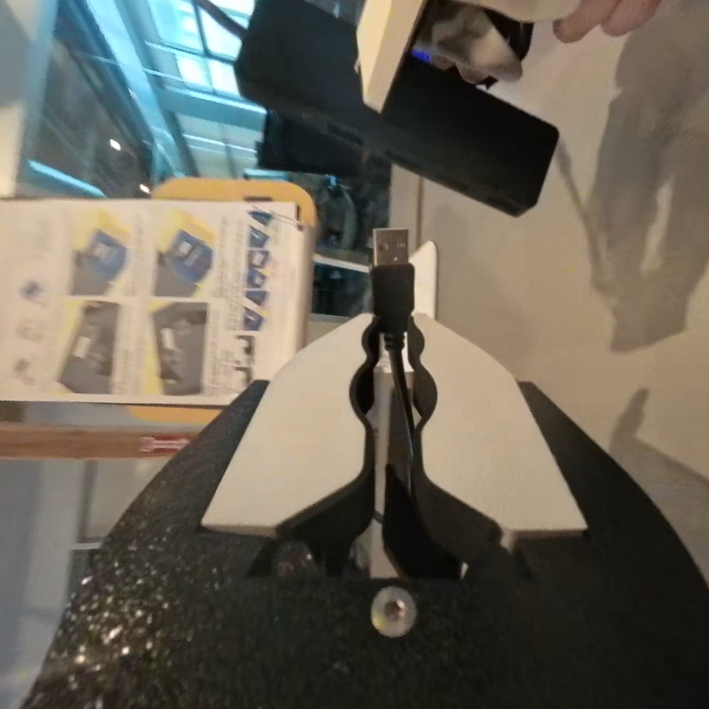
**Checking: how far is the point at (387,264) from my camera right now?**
12.9cm.

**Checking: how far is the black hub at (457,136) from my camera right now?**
12.4cm.

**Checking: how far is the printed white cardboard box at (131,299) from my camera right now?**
54.8cm.

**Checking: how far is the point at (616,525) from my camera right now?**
6.1cm.

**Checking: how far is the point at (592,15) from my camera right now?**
13.5cm.

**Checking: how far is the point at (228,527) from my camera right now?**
6.7cm.

